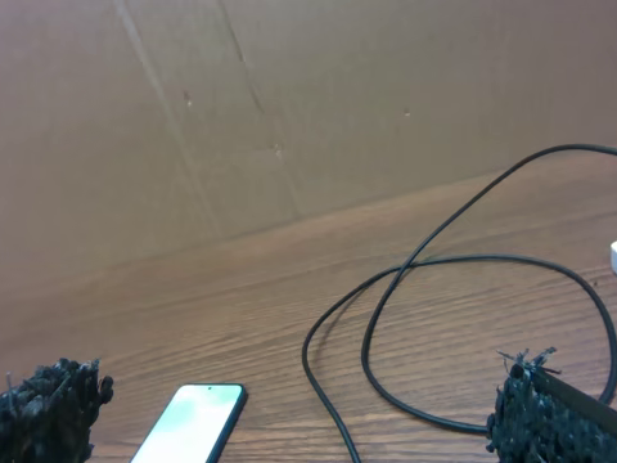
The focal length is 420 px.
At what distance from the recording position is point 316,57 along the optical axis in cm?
55.5

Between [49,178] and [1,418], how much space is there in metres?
0.761

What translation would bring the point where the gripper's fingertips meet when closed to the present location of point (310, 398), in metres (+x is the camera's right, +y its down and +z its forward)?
(0.003, 0.101, 0.243)

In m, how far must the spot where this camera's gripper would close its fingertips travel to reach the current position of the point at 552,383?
0.051

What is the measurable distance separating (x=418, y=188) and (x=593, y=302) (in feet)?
1.040

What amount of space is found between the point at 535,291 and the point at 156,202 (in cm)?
56.9

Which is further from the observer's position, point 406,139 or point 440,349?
point 406,139

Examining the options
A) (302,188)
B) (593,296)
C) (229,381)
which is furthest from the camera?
(302,188)

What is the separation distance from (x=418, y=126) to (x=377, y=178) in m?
0.093

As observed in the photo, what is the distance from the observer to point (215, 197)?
67.2cm

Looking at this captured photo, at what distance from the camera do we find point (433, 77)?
54.5 centimetres

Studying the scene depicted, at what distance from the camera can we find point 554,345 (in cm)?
30.5

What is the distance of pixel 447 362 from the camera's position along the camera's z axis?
1.062ft

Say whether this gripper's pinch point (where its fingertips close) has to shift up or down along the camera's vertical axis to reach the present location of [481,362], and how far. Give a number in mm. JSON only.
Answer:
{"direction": "down", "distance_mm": 63}

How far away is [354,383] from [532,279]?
18.5cm

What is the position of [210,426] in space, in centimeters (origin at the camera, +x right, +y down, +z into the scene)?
(-8.0, 15.8, 33.6)

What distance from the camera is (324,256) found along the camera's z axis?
20.99 inches

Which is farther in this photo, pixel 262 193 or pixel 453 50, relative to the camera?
pixel 262 193

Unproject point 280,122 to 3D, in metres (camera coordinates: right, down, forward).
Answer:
(-0.040, -0.157, 0.602)

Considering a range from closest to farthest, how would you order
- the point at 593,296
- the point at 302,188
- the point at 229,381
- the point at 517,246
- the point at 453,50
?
the point at 593,296, the point at 229,381, the point at 517,246, the point at 453,50, the point at 302,188

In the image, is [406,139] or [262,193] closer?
[406,139]

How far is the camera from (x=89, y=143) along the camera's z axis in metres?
0.662

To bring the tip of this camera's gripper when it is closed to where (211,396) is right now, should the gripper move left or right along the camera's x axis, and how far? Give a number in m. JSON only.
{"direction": "left", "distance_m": 0.084}

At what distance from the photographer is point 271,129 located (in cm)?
60.8

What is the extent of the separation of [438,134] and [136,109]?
1.461ft

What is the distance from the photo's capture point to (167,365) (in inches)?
17.38

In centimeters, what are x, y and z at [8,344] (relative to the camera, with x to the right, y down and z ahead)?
(-45.7, 17.1, 62.4)
